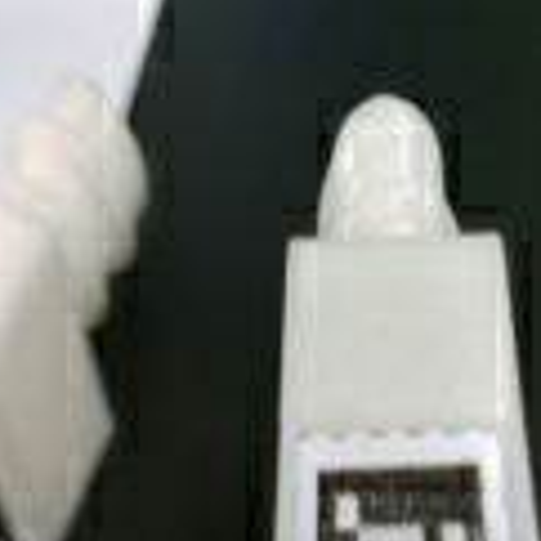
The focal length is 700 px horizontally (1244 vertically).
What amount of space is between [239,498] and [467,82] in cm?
8.4

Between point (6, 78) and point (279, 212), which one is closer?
point (279, 212)

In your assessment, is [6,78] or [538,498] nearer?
[538,498]

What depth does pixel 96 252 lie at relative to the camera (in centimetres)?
13.7

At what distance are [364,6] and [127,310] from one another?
0.259 feet

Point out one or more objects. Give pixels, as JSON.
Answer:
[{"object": "small white oblong plastic leg", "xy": [400, 520]}]

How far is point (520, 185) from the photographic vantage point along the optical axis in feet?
0.509

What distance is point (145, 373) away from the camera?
0.146 m

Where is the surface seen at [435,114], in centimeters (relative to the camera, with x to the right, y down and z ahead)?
(4.0, -2.1, 16.8)

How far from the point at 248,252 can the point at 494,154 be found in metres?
0.058

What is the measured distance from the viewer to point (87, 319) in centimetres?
13.7

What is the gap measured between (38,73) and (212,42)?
4.4 cm

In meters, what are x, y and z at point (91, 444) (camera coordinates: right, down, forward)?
(-0.033, 0.018, 0.136)

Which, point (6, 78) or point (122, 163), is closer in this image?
point (122, 163)

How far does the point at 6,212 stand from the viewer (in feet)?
0.403

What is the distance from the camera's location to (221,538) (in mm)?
129

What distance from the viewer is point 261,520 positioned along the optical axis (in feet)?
0.422

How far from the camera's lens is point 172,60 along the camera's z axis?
188 mm
